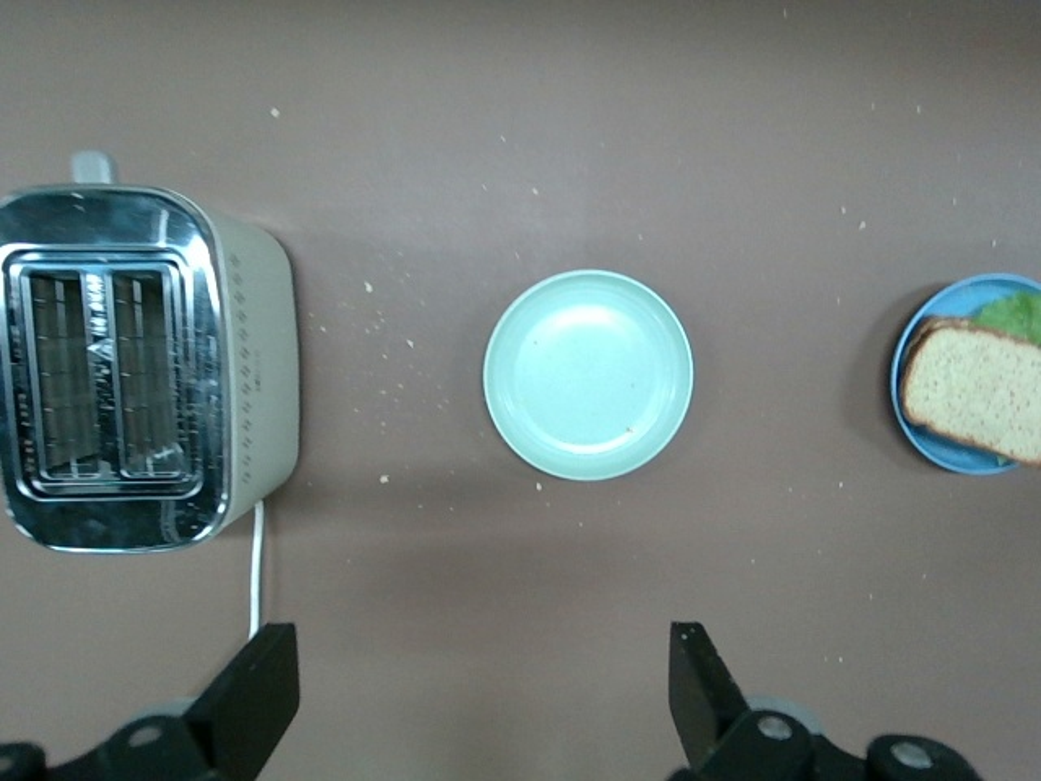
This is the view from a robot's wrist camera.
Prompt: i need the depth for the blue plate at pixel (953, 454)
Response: Approximately 0.633 m.

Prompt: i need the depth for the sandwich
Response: Approximately 0.594 m.

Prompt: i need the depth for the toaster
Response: Approximately 0.440 m.

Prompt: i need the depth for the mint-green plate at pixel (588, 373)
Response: Approximately 0.615 m.

